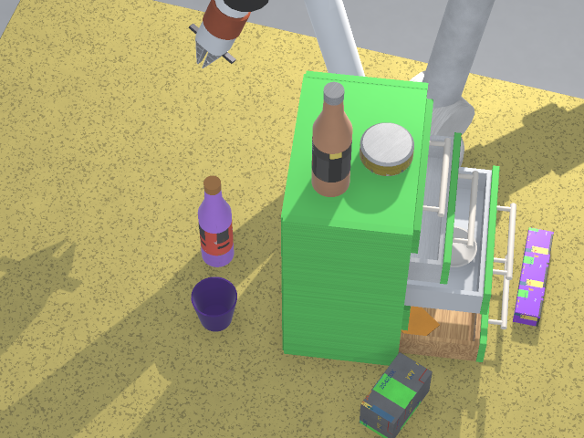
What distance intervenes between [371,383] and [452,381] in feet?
0.464

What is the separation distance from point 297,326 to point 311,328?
0.078ft

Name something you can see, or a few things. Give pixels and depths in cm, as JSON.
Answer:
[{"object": "can", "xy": [386, 149], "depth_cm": 235.4}, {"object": "cup", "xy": [214, 302], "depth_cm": 273.0}]

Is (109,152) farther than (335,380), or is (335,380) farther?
(109,152)

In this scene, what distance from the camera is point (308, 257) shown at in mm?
2401

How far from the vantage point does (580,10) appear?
414.8cm

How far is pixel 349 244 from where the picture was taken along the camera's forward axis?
7.716ft

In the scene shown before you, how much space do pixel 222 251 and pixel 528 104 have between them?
2.316ft

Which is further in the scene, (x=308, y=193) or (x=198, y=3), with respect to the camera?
(x=198, y=3)

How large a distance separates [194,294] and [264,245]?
0.199 meters

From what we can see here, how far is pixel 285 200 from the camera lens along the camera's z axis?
234.3 cm

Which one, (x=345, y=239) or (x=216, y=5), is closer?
(x=345, y=239)

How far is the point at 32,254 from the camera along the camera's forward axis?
2.797 meters

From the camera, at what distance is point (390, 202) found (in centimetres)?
234.1

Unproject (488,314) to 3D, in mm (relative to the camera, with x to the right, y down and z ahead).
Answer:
(343, 166, 2634)

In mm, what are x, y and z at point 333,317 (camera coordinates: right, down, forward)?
(70, 166, 2550)

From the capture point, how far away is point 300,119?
243.0 centimetres

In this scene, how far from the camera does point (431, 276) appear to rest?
2443mm
